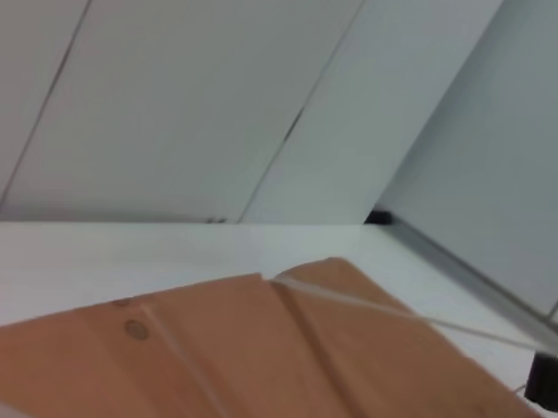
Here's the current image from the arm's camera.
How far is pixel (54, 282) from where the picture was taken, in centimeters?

About 70.4 cm

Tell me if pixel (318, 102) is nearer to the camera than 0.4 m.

No

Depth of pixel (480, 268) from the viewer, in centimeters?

About 130.4 cm

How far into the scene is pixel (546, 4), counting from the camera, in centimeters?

About 121.7 cm

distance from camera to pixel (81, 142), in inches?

About 30.8 in

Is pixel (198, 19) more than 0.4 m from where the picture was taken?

Yes

